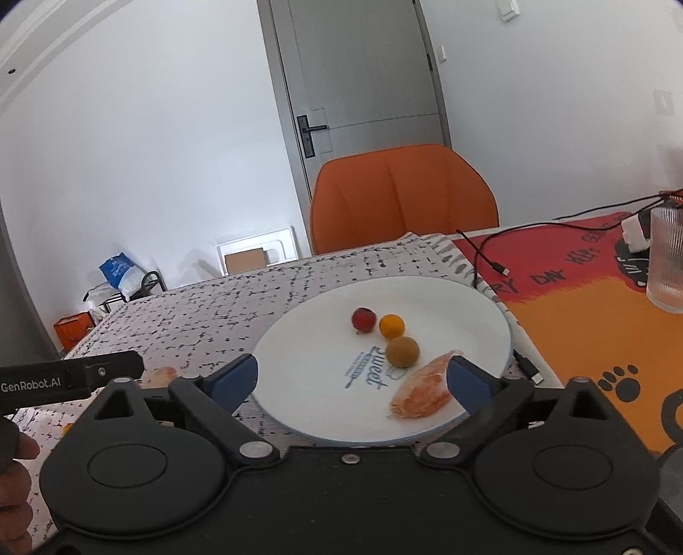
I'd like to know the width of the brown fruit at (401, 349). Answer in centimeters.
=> 2.6 centimeters
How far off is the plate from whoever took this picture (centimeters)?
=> 24.7 centimeters
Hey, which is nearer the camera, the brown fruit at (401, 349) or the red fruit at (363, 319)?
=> the brown fruit
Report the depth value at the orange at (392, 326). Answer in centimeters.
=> 28.0 centimeters
